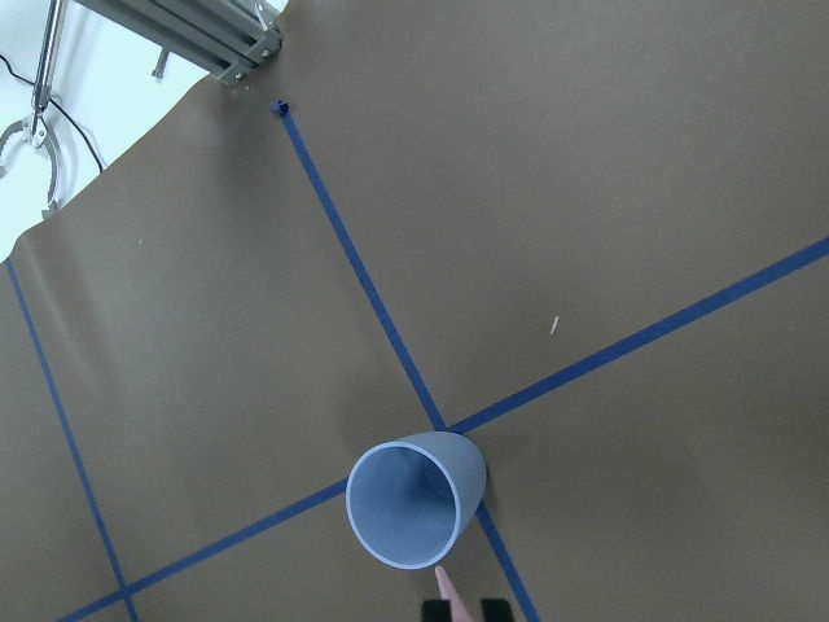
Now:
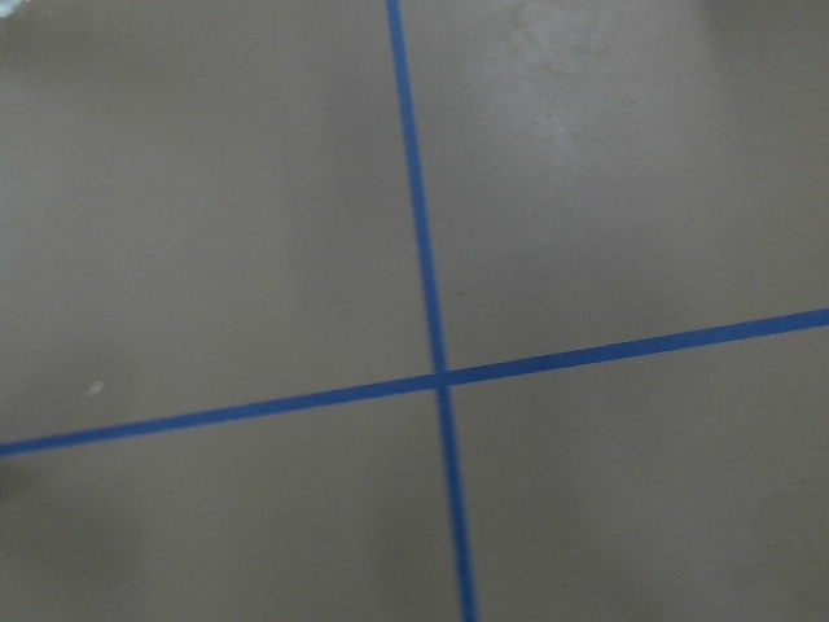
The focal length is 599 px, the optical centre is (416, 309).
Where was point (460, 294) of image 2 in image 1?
out of view
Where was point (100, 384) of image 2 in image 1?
[555, 321]
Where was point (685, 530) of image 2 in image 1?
out of view
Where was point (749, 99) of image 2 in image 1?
out of view
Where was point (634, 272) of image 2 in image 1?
out of view
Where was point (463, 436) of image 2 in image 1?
out of view
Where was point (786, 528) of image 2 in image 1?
out of view
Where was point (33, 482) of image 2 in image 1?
[520, 440]
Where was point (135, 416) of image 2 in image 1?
[611, 337]
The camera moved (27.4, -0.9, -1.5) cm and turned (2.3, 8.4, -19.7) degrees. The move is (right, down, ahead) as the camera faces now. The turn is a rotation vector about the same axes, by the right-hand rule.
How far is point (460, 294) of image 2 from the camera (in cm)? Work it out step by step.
Match in image 1: out of view, so can't triangulate
Depth by eye: about 41.2 cm
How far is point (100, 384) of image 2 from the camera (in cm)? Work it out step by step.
Match in image 1: (555, 321)
Lens distortion: small
With the camera's turn undone = (555, 321) rotated by (-2.3, -8.4, 19.7) degrees = (451, 375)
Parallax in x = 451 - 100 = 351 px
Pixels from centre = 451 - 416 = 35 px
Depth = (focal length * move right - pixels from centre * move ahead) / parallax = (599 * 27.4 - 35 * (-1.5)) / 351 = (16412.6 - (-52.5)) / 351 = 16465.1 / 351 = 46.9 cm
